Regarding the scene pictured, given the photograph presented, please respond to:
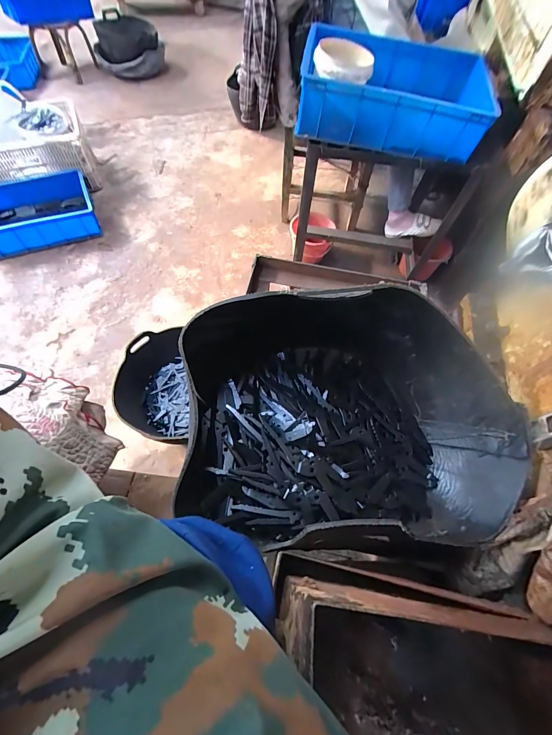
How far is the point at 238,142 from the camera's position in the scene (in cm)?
214.6

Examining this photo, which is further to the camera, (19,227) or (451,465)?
(19,227)

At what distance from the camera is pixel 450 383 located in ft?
1.496

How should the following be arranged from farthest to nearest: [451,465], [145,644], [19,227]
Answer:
[19,227], [451,465], [145,644]

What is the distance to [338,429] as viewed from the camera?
498 mm

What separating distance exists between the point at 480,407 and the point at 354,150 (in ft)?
2.912

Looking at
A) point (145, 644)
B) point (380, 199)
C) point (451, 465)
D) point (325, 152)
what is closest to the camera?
point (145, 644)

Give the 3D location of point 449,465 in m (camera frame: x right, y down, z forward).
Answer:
(0.254, 0.144, 0.474)

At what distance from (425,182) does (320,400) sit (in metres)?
1.188

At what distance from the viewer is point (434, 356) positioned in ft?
1.505

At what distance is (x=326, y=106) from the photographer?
0.843m

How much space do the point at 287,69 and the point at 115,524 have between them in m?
1.565

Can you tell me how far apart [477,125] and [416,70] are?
1.051ft

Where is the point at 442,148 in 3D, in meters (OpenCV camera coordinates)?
(0.471, -0.621, 0.915)

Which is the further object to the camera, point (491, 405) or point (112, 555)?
point (491, 405)

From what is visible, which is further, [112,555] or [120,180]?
[120,180]

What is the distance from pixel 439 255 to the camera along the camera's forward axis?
1.437 metres

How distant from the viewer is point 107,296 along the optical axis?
1.523 meters

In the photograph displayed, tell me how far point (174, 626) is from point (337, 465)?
0.317 metres

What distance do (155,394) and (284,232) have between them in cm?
114.5

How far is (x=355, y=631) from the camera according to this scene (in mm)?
364

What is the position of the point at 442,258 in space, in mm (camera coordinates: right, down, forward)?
(751, -492, 1459)

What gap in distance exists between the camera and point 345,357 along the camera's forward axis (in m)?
0.585
